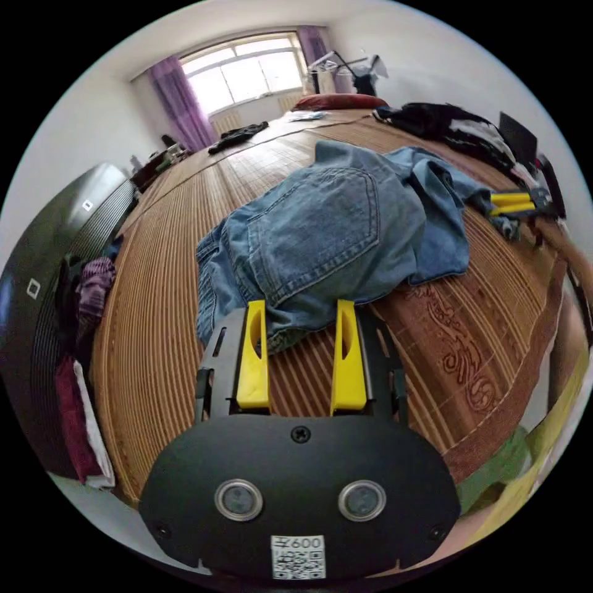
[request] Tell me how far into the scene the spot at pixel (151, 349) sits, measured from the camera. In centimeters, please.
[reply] 23.2 centimeters.
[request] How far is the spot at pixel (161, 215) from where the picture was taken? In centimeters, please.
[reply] 47.6 centimeters.
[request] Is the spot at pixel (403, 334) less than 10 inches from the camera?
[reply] Yes.
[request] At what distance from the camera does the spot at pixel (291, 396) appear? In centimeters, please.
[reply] 16.1 centimeters.
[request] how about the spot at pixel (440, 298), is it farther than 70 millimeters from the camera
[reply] Yes.
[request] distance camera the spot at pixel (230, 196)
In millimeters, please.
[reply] 400 millimeters.
